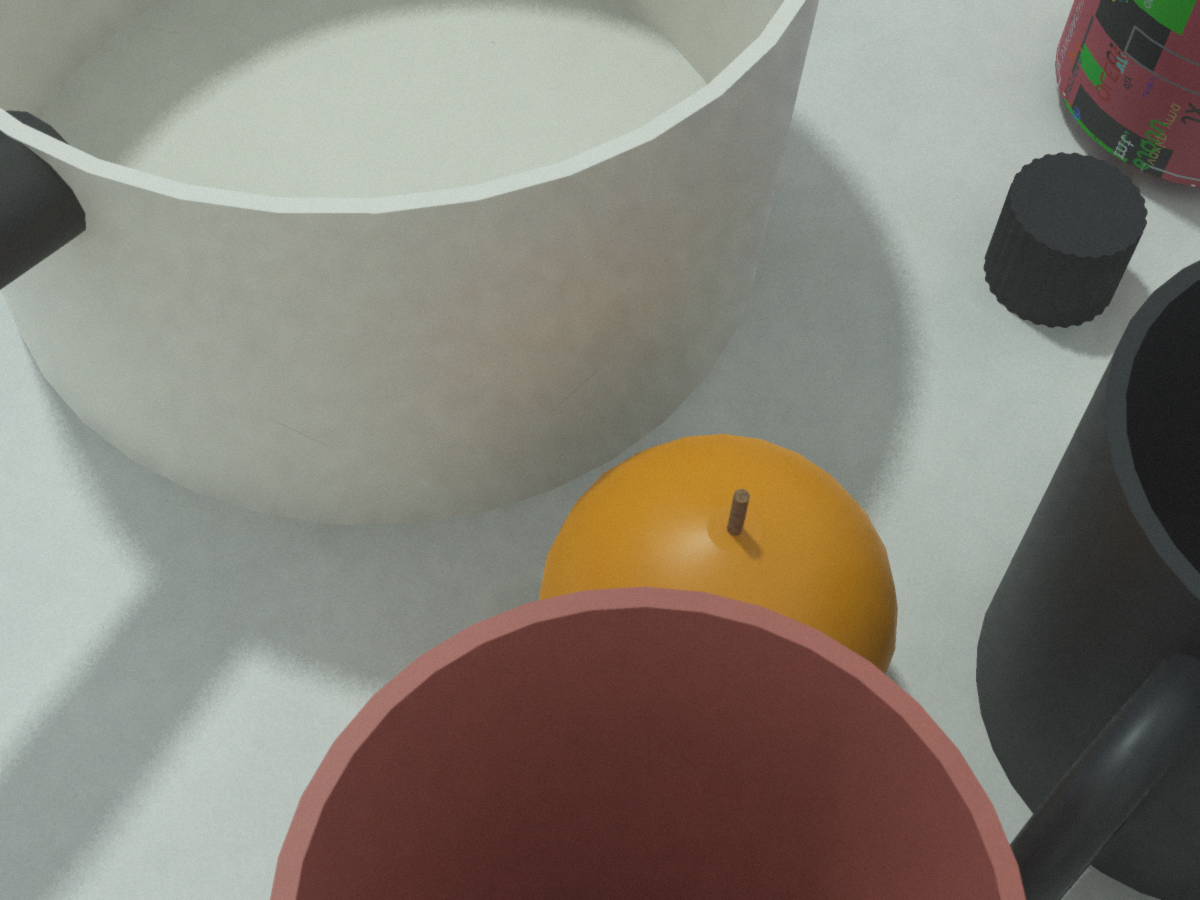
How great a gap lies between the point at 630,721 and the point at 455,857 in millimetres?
34

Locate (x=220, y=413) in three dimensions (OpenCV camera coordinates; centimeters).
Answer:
(-6.7, -0.6, 30.9)

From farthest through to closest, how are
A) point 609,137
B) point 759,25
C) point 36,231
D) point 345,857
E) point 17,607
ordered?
1. point 609,137
2. point 759,25
3. point 17,607
4. point 36,231
5. point 345,857

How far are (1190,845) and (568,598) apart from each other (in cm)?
12.4

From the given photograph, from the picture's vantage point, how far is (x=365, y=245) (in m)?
0.263

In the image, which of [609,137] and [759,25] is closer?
[759,25]

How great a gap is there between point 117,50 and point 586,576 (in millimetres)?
196

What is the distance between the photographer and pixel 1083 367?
366 millimetres

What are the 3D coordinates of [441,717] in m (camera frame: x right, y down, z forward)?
(-0.021, 0.035, 0.227)

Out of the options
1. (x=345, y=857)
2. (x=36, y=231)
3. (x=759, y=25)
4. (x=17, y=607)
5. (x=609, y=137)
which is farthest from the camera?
(x=609, y=137)

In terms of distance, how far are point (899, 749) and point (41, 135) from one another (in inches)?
6.10

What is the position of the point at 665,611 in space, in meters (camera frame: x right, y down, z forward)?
(0.009, 0.021, 0.226)

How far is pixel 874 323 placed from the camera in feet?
1.213

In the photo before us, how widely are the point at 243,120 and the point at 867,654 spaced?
195 millimetres

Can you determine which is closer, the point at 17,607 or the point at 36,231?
the point at 36,231

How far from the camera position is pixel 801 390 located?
1.179 feet

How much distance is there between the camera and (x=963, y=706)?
32.2cm

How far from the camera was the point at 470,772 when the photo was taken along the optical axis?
0.793 ft

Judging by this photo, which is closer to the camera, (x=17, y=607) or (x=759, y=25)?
(x=17, y=607)

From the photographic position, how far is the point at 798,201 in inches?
15.26

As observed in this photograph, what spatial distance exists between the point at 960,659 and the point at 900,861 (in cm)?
10.1

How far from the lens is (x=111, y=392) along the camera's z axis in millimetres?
321

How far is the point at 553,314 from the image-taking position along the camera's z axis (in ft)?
0.959
